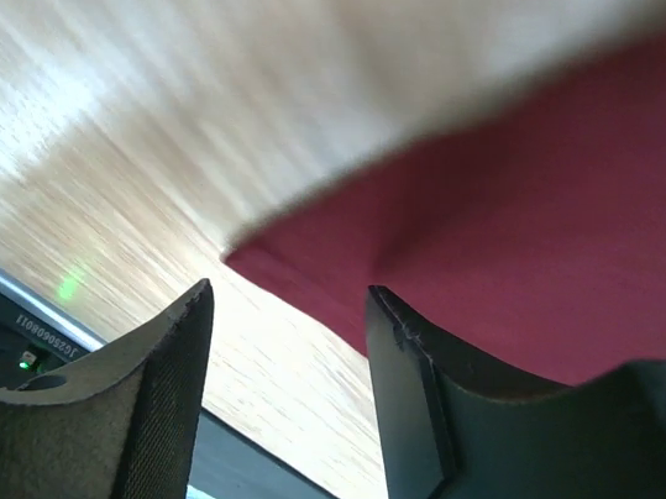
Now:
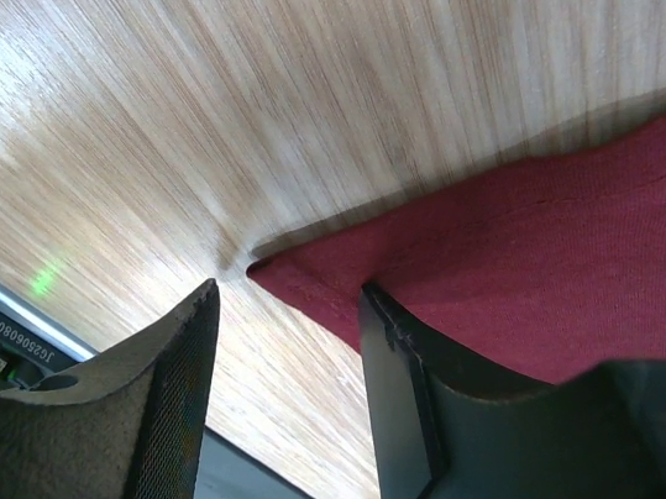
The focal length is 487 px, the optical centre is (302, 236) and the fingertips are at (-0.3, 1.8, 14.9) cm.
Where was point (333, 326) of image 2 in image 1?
[312, 311]
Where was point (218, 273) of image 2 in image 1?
[198, 266]
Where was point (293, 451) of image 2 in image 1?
[307, 446]
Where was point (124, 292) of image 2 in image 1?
[127, 289]
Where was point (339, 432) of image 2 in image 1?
[343, 424]
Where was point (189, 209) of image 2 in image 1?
[162, 207]
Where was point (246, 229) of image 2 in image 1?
[211, 220]
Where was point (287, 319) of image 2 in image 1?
[267, 306]
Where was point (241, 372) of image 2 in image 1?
[242, 364]
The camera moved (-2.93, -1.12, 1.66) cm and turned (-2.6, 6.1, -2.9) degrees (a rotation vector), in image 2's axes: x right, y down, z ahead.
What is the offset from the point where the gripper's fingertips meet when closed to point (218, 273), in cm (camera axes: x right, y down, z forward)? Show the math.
Match in image 1: (198, 266)
Lens distortion: small
Corrected for the turn = (198, 266) rotated by (2.6, -6.1, 2.9) degrees = (142, 238)
Disparity in x = 142 - 218 = -76 px
Pixels from centre = 142 - 302 = -160 px
Depth = (focal length * move right - pixels from centre * move ahead) / disparity = (487 * (-2.93) - (-160) * 1.66) / (-76) = (-1426.91 - (-265.6)) / (-76) = -1161.31 / (-76) = 15.3 cm
Right of the camera = (x - centre x) * depth / focal length = (218 - 302) * 15.3 / 487 = -2.6 cm
Down from the camera = (y - centre y) * depth / focal length = (273 - 236) * 15.3 / 487 = 1.2 cm
From the fingertips = (right, down, depth) - fingertips = (-2.6, 1.2, 15.3) - (-0.3, 1.8, 14.9) = (-2.3, -0.6, 0.4) cm
Would closing now pinch that exact spot? maybe
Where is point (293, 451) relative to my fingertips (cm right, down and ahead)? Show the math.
Match in image 1: (307, 446)
Lens distortion: small
Corrected for the turn = (307, 446) rotated by (2.6, -6.1, 2.9) degrees = (245, 420)
Disparity in x = 245 - 293 = -48 px
Pixels from centre = 245 - 302 = -57 px
Depth = (focal length * move right - pixels from centre * move ahead) / disparity = (487 * (-2.93) - (-57) * 1.66) / (-48) = (-1426.91 - (-94.62)) / (-48) = -1332.29 / (-48) = 27.8 cm
Right of the camera = (x - centre x) * depth / focal length = (293 - 302) * 27.8 / 487 = -0.5 cm
Down from the camera = (y - centre y) * depth / focal length = (451 - 236) * 27.8 / 487 = 12.3 cm
From the fingertips = (right, down, depth) - fingertips = (-0.5, 12.3, 27.8) - (-0.3, 1.8, 14.9) = (-0.2, 10.5, 12.9) cm
Would closing now pinch that exact spot? no
